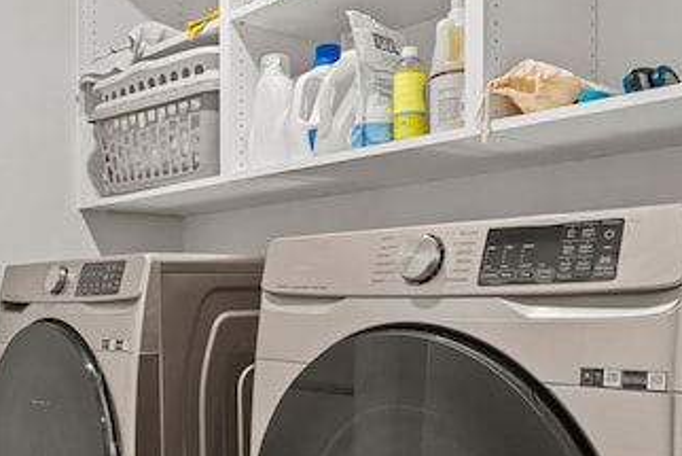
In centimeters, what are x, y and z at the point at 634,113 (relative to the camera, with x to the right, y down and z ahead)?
(46, -18, 153)

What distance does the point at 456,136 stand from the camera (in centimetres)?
168

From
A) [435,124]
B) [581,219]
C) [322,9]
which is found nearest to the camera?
[581,219]

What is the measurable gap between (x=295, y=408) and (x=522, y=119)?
0.62 metres

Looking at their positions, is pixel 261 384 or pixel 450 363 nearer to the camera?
pixel 450 363

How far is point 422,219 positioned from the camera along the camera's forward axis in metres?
2.18

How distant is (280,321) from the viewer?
1.44 metres

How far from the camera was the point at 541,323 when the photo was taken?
113 cm

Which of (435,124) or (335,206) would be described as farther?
(335,206)

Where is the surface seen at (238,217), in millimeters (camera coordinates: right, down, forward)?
(-297, -30, 2617)

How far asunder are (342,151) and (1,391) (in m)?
0.99

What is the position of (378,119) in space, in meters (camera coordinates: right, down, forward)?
(0.07, -0.21, 1.86)

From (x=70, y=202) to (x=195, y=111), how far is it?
59 cm

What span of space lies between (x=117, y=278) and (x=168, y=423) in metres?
0.31

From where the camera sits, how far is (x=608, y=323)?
108cm

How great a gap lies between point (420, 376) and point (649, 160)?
34.0 inches

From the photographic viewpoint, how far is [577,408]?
108 cm

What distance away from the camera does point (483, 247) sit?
4.03 feet

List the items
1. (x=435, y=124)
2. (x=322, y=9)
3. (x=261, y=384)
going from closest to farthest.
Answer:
(x=261, y=384) → (x=435, y=124) → (x=322, y=9)

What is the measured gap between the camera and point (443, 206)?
2153mm

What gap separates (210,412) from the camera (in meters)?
1.78

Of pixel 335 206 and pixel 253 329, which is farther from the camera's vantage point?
pixel 335 206

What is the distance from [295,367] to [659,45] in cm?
97
